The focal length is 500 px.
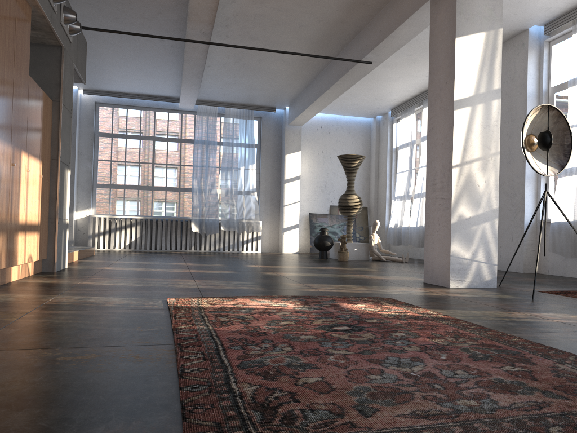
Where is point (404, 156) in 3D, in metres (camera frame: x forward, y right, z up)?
(12.85, 2.45, 1.83)

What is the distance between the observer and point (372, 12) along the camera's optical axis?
766 cm

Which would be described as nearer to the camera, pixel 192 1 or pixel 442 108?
pixel 442 108

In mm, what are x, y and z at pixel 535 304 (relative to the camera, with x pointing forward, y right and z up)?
(4128, 1864, -639)

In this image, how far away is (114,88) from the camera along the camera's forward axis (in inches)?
481

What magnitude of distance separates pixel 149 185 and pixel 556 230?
31.8 ft

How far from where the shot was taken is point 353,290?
190 inches

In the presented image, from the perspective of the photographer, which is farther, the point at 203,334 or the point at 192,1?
the point at 192,1

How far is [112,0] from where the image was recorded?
24.6 ft

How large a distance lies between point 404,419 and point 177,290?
338 cm

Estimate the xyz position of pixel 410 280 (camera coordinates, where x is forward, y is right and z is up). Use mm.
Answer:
(6116, 1235, -650)

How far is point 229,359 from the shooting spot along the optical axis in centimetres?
206

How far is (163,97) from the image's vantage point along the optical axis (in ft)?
42.1

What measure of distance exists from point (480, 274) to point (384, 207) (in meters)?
8.54

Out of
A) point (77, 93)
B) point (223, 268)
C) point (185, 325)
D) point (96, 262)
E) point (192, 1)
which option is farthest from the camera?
point (77, 93)

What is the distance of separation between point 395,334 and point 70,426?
1.71 meters

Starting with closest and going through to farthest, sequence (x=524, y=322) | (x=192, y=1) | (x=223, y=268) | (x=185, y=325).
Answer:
(x=185, y=325)
(x=524, y=322)
(x=192, y=1)
(x=223, y=268)

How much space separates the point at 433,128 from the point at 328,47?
412cm

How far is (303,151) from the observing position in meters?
14.2

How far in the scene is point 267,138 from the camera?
13.9 meters

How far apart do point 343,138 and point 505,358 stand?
12673mm

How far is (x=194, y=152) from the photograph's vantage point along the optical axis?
13182mm

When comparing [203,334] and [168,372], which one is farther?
[203,334]
